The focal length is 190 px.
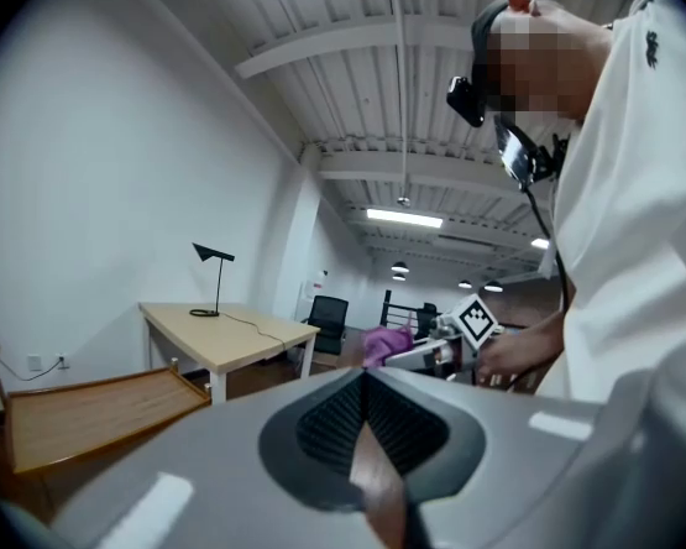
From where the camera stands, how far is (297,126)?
1.90 metres

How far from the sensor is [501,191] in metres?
1.71

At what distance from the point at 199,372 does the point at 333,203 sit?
3380 millimetres

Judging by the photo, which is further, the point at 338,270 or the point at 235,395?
the point at 338,270

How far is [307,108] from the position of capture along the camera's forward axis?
1.65m

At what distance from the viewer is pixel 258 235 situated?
6.374 feet

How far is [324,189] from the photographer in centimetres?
311.3

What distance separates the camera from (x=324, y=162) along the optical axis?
2.38 metres

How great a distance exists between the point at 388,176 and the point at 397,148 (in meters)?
0.39

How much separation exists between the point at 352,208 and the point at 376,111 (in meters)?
2.82

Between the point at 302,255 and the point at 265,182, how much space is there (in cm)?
101.9

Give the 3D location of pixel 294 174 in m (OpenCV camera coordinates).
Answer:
(-0.625, -1.279, 2.202)

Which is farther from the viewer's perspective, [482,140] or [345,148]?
[345,148]

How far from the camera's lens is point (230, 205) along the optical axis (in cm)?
151.8

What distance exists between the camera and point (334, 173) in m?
2.34

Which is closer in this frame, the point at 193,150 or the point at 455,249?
the point at 193,150

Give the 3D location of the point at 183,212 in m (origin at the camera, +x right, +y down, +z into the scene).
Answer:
(-1.190, -0.465, 1.118)
